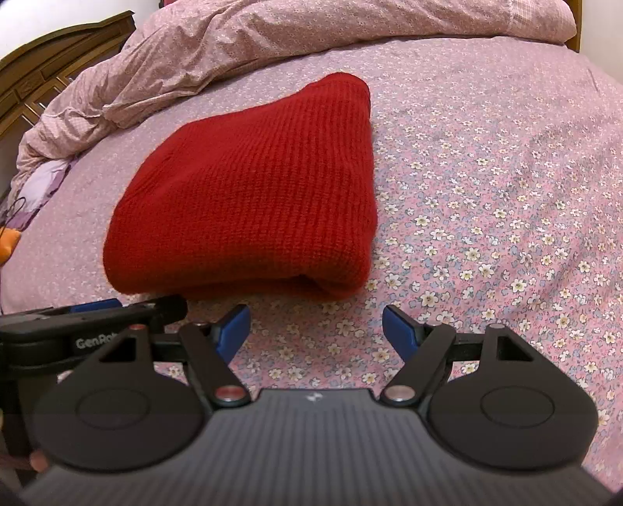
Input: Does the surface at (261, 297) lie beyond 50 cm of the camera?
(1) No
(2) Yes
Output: (1) No
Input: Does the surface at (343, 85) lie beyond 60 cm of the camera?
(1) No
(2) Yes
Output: (1) No
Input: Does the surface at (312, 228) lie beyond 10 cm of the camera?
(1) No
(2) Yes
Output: (2) Yes
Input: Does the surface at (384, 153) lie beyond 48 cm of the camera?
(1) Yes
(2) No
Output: (2) No
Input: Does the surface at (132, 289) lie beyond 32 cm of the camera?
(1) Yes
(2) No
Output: (2) No
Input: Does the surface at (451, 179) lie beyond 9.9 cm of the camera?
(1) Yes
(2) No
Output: (1) Yes
